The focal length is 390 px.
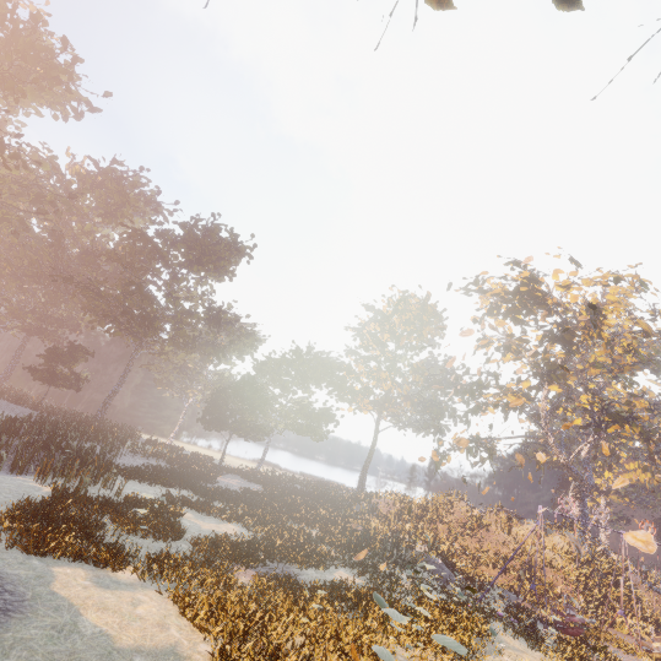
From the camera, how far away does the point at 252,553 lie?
52.3ft

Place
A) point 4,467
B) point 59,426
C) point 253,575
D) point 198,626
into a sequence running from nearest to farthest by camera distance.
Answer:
point 198,626, point 253,575, point 4,467, point 59,426

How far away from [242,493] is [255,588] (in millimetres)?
15847

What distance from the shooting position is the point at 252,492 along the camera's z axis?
1204 inches

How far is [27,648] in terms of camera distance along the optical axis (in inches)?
297

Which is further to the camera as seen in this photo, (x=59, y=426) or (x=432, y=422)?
(x=432, y=422)

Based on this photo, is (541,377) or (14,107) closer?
(541,377)

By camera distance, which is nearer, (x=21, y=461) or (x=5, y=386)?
(x=21, y=461)

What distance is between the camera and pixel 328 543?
21.8 meters

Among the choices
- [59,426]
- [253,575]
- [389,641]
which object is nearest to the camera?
[389,641]

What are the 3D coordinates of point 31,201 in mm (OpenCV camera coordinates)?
(-30877, -13504, 41639)

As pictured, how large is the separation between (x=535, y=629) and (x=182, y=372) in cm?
4557

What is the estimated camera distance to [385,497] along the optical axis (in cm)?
4382

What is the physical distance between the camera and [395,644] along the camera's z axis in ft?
36.1

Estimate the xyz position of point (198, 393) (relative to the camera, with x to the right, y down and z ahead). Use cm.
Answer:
(-1963, 917, 6071)

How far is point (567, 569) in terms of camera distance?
1241 inches

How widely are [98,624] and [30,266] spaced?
5558cm

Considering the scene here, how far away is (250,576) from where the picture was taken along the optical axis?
14.6m

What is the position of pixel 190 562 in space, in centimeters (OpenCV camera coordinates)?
(-433, 723, 1305)

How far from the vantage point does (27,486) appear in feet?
55.7

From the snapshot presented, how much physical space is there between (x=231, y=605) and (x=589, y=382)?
116 ft

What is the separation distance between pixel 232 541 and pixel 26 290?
52.9m

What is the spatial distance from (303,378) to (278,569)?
136ft
